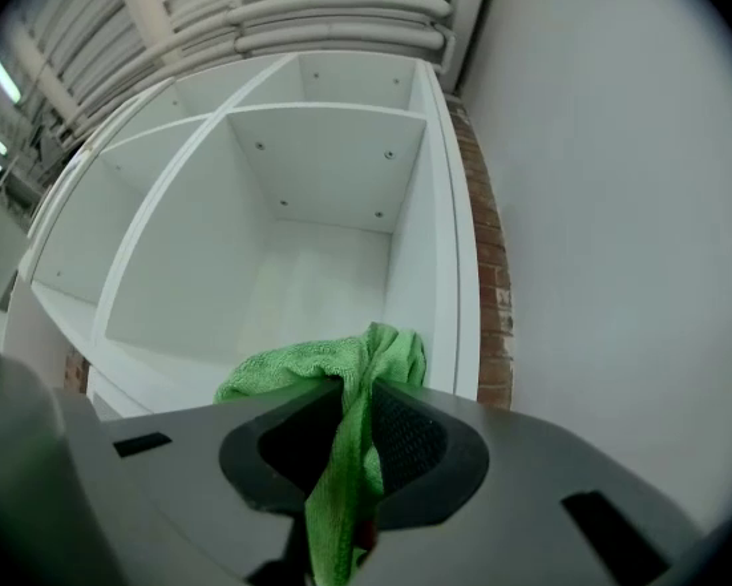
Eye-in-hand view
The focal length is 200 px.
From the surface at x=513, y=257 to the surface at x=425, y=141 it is 436 millimeters.
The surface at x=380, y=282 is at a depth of 374 millimeters.
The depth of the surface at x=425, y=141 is 184 millimeters.
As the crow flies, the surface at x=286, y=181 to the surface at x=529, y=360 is 604 millimeters.
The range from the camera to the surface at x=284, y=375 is 105 millimeters.
